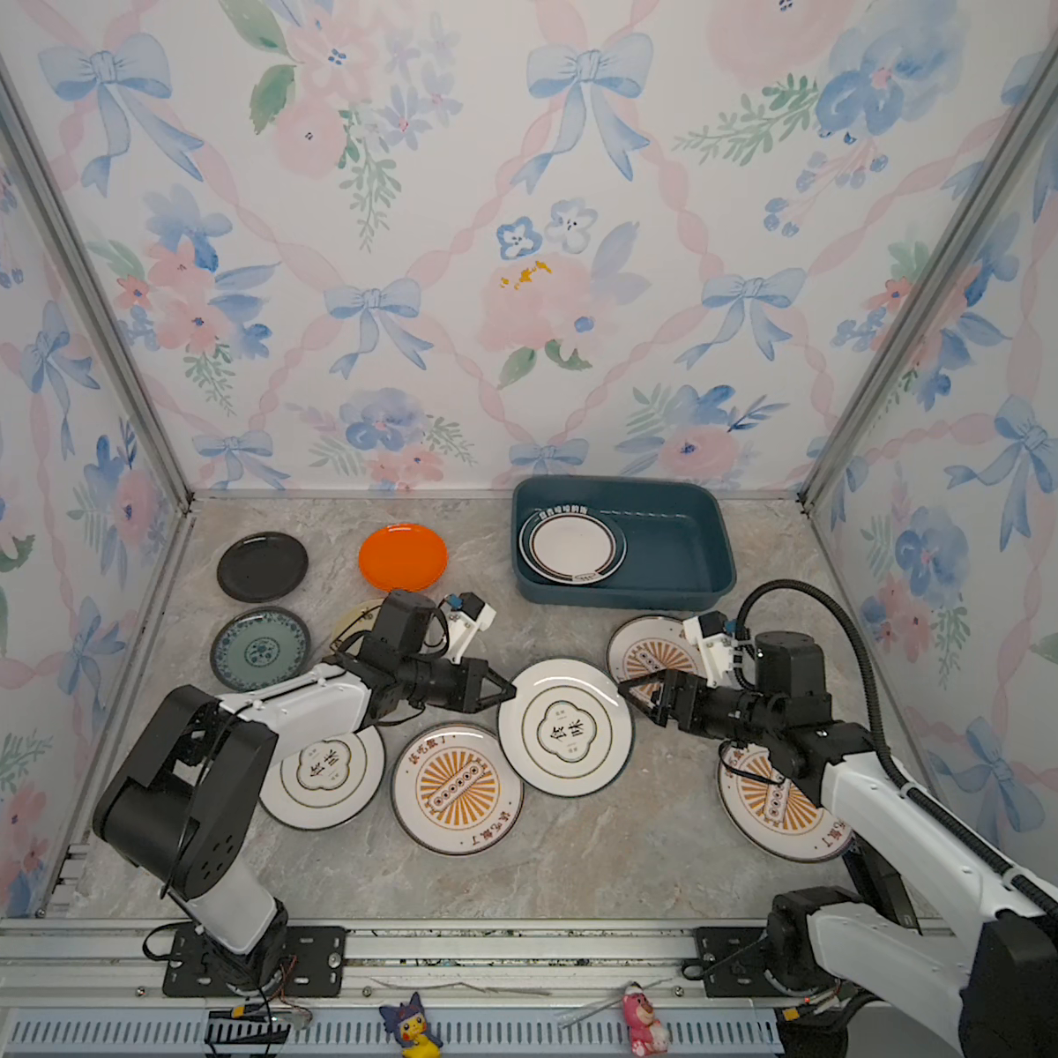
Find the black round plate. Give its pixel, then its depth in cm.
(258, 566), 112.2 cm
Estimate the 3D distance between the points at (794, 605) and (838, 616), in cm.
49.0
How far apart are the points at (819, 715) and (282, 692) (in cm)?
52.9
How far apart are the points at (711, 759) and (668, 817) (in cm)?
10.7
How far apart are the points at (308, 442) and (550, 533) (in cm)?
46.3
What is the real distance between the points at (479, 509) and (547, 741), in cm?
50.2
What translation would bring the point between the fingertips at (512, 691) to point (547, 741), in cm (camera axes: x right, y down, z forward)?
4.3, 6.2, -1.6
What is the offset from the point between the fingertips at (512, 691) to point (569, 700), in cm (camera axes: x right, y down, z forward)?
7.7, 1.3, 0.9
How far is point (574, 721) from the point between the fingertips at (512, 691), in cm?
8.9
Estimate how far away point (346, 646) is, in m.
0.749
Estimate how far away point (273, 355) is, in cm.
104.6
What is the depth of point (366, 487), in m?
1.261
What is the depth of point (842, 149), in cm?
82.4
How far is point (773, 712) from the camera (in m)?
0.700
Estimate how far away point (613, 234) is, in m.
0.910
